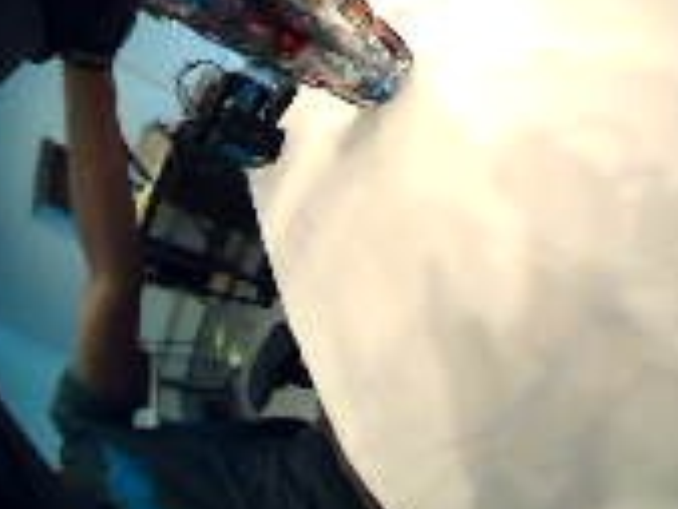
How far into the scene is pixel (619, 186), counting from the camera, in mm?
I'd estimate 99 mm.
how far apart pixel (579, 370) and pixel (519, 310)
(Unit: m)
Roughly 0.040 m.
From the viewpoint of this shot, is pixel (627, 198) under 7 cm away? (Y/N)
N
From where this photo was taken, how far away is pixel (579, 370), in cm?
Estimated at 11.0 cm.
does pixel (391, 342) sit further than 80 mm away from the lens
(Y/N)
Y
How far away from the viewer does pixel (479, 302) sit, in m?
0.156 m or so.
